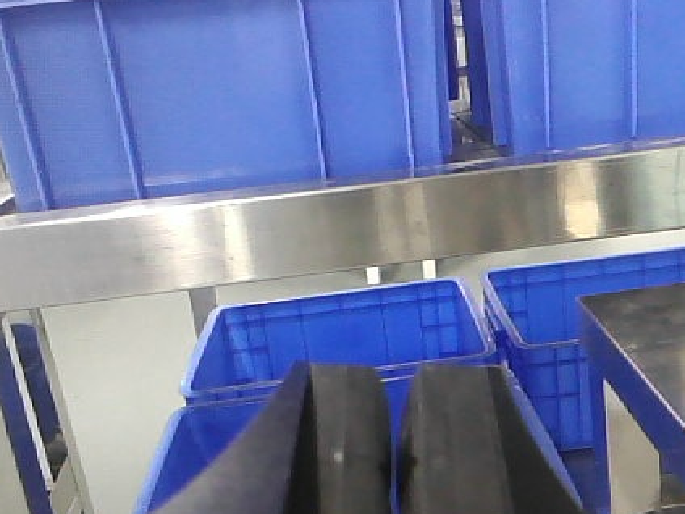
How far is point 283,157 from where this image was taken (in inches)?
23.09

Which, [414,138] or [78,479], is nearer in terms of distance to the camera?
[414,138]

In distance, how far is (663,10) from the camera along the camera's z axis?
22.58 inches

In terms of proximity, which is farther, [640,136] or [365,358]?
[365,358]

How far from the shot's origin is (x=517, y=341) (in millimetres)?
1212

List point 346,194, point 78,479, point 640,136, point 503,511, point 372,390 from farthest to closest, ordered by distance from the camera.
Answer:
point 78,479 > point 640,136 > point 346,194 > point 372,390 > point 503,511

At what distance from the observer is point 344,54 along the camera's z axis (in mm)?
564

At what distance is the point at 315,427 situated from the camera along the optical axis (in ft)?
0.347

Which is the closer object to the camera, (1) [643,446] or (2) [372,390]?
(2) [372,390]

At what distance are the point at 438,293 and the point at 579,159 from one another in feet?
3.256

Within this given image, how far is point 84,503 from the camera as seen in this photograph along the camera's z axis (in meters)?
1.380

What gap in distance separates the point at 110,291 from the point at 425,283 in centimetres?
98.5

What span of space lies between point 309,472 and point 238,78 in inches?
19.83

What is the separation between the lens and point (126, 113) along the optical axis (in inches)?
22.63

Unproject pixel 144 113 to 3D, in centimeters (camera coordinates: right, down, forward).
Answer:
(-14.1, -10.3, 57.7)

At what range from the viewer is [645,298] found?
55.6cm

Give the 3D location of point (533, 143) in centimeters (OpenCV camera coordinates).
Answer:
(14.5, -8.6, 59.9)

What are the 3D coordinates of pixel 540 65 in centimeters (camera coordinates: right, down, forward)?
(14.5, -14.1, 57.9)

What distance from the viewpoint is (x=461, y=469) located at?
0.093 meters

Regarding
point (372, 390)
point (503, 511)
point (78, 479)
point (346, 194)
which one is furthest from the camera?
point (78, 479)

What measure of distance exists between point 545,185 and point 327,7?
0.195m

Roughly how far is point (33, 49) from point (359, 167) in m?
0.240

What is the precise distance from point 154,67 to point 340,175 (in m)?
0.152
